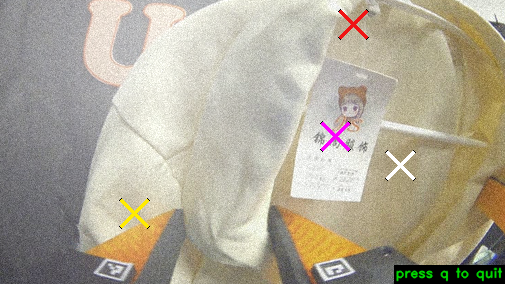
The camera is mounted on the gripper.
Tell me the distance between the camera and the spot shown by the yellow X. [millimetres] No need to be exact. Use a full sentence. The scene depth at the spot shown by the yellow X is 137 mm.
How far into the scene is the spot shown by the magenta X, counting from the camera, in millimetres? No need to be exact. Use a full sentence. The spot shown by the magenta X lies at roughly 131 mm from the camera.
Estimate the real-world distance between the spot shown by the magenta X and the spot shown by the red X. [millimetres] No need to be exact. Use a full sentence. In the real scene, the spot shown by the magenta X and the spot shown by the red X are separated by 84 mm, point to point.
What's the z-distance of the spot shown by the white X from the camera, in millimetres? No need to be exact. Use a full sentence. The distance between the lens and the spot shown by the white X is 149 mm.
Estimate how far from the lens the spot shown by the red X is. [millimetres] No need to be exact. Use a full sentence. Seen from the camera, the spot shown by the red X lies at a depth of 113 mm.
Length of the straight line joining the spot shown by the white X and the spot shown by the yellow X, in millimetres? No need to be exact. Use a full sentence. The 3D distance between the spot shown by the white X and the spot shown by the yellow X comes to 208 mm.
